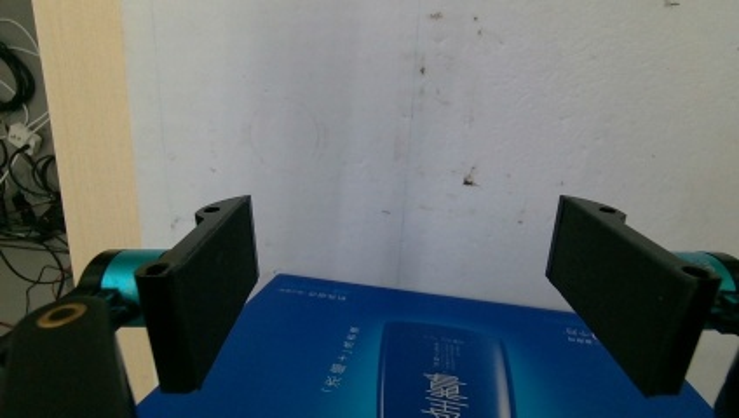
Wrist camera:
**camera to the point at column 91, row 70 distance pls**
Its depth is about 29.0 centimetres.

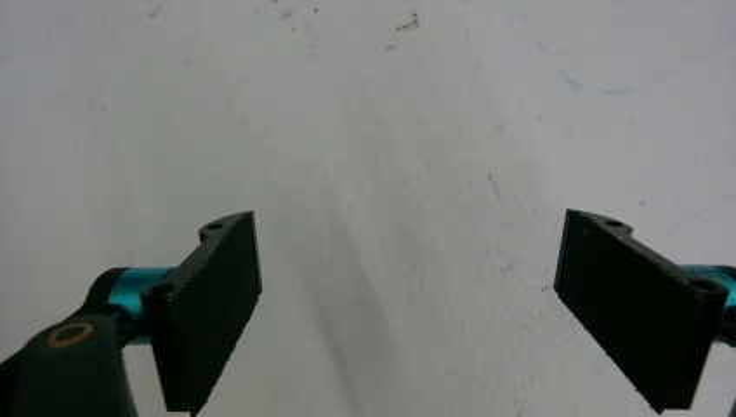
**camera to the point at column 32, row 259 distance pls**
Its depth is about 17.5 centimetres.

